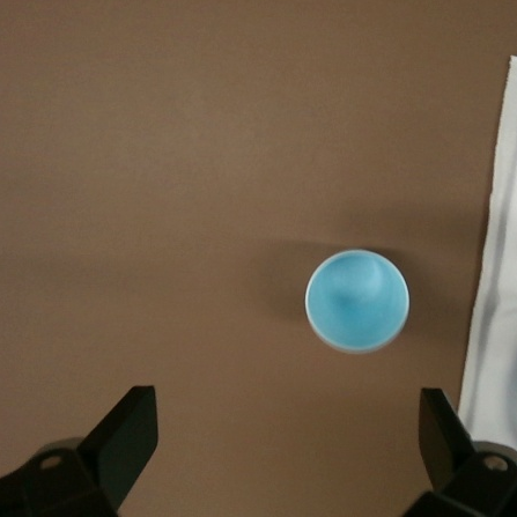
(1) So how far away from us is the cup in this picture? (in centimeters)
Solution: 40.1 cm
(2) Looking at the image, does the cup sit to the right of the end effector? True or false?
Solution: true
